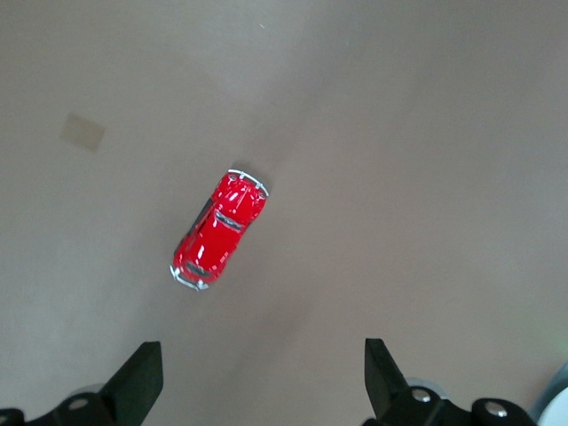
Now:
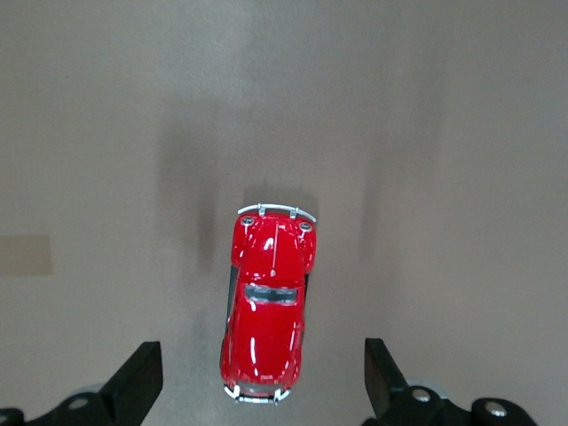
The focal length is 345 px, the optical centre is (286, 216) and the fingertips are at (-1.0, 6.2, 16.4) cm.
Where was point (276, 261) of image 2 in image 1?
[239, 206]
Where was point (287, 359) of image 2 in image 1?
[215, 264]
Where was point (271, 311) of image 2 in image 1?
[224, 231]
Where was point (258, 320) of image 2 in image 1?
[214, 233]
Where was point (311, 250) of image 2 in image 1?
[258, 211]
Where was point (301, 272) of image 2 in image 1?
[248, 219]
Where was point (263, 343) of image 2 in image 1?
[209, 248]
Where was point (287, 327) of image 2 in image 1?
[229, 242]
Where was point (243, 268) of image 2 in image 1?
[219, 202]
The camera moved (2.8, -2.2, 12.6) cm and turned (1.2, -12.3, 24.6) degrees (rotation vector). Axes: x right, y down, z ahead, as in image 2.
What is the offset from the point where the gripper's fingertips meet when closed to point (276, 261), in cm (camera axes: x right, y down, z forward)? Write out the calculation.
Match in image 1: (239, 206)
Lens distortion: small
Corrected for the turn = (239, 206) rotated by (-1.2, 12.3, -24.6) degrees = (313, 218)
Disparity in y = 218 − 261 = -43 px
Pixels from centre = 218 − 216 = 2 px
Depth = (focal length × move down − pixels from centre × move ahead) / disparity = (345 × (-2.2) − 2 × 12.6) / (-43) = (-759 − 25.2) / (-43) = -784.2 / (-43) = 18.2 cm
Right of the camera = (x − centre x) × depth / focal length = (276 − 286) × 18.2 / 345 = -0.5 cm
Down from the camera = (y − centre y) × depth / focal length = (261 − 216) × 18.2 / 345 = 2.4 cm
From the fingertips = (right, down, depth) − fingertips = (-0.5, 2.4, 18.2) − (-1.0, 6.2, 16.4) = (0.5, -3.8, 1.8) cm
Is that point where the fingertips would close? no
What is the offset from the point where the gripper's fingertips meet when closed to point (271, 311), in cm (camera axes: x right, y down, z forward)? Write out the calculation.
Match in image 1: (224, 231)
Lens distortion: small
Corrected for the turn = (224, 231) rotated by (-1.2, 12.3, -24.6) degrees = (310, 246)
Disparity in y = 246 − 311 = -65 px
Pixels from centre = 246 − 216 = 30 px
Depth = (focal length × move down − pixels from centre × move ahead) / disparity = (345 × (-2.2) − 30 × 12.6) / (-65) = (-759 − 378) / (-65) = -1137 / (-65) = 17.5 cm
Right of the camera = (x − centre x) × depth / focal length = (271 − 286) × 17.5 / 345 = -0.8 cm
Down from the camera = (y − centre y) × depth / focal length = (311 − 216) × 17.5 / 345 = 4.8 cm
From the fingertips = (right, down, depth) − fingertips = (-0.8, 4.8, 17.5) − (-1.0, 6.2, 16.4) = (0.2, -1.4, 1.1) cm
Is that point where the fingertips would close? maybe
